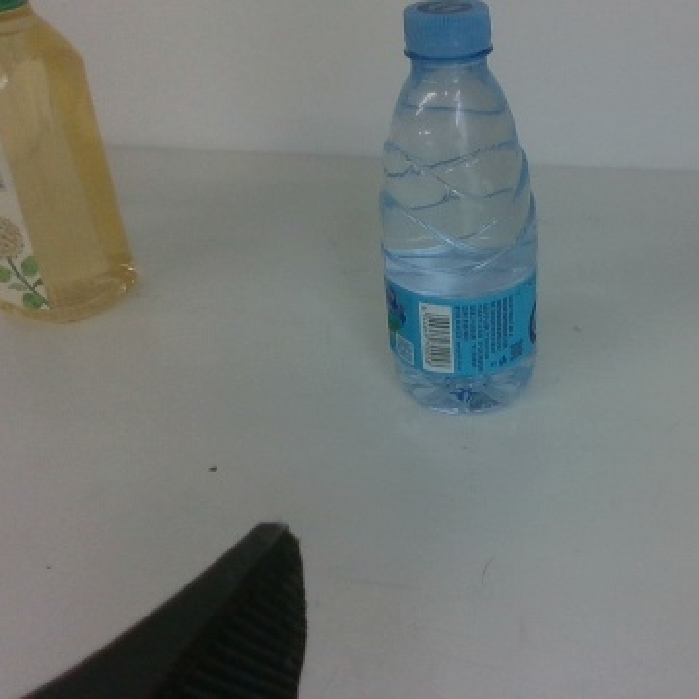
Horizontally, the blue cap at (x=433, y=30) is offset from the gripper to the left.
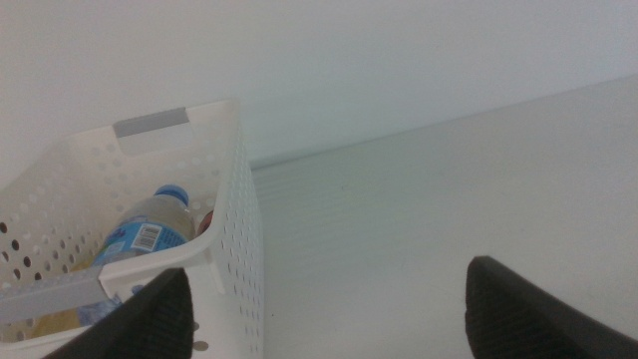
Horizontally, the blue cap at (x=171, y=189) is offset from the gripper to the left.
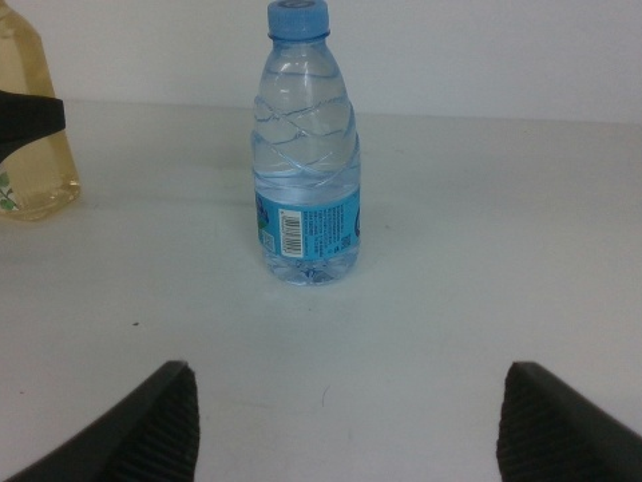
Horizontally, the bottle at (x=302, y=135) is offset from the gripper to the left.
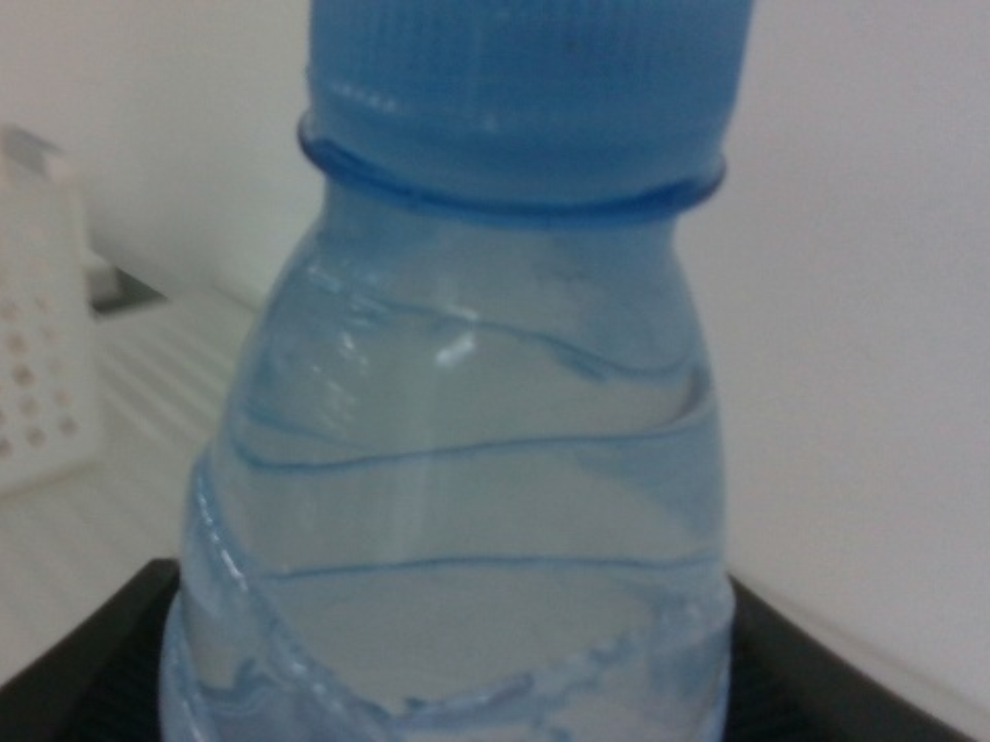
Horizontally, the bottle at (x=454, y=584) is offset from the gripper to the right.
